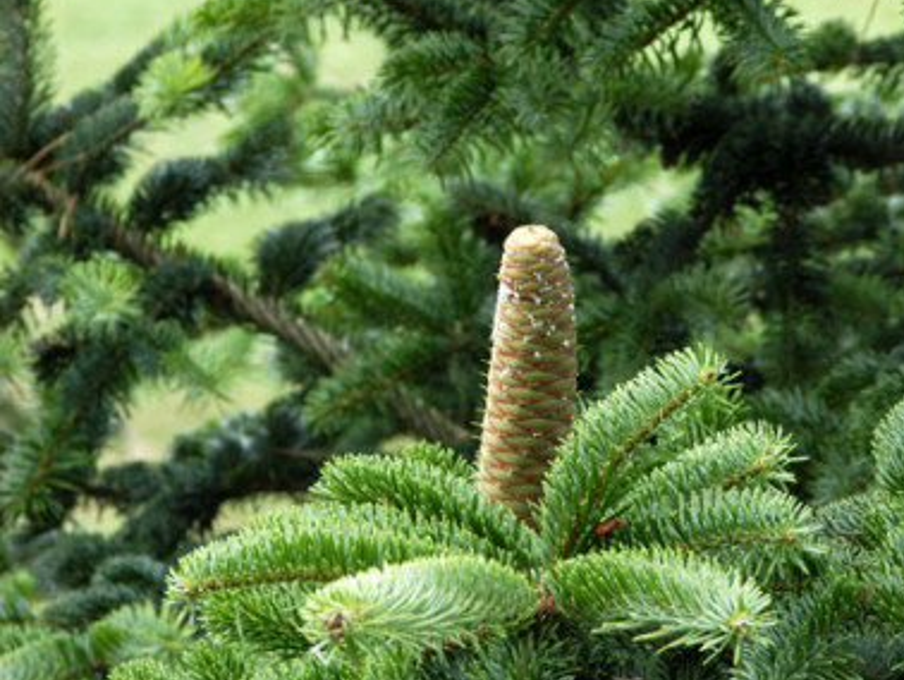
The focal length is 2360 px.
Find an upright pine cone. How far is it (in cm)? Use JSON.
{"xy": [529, 369], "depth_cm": 114.4}
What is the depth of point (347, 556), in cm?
104.5
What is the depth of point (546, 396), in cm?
115.0
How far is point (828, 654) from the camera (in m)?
1.11
